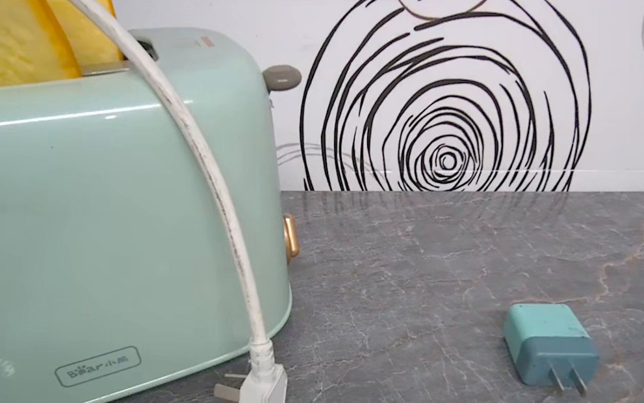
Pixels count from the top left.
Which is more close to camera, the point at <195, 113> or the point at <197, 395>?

the point at <195, 113>

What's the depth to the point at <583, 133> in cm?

approximately 48.8 centimeters

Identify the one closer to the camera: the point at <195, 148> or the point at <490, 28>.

the point at <195, 148>

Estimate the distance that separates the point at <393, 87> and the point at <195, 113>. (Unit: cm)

approximately 32.0 centimeters

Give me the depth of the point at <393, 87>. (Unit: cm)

approximately 48.0 centimeters

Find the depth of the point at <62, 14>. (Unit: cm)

approximately 23.6 centimeters

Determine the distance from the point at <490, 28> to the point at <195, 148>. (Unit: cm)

approximately 37.1 centimeters

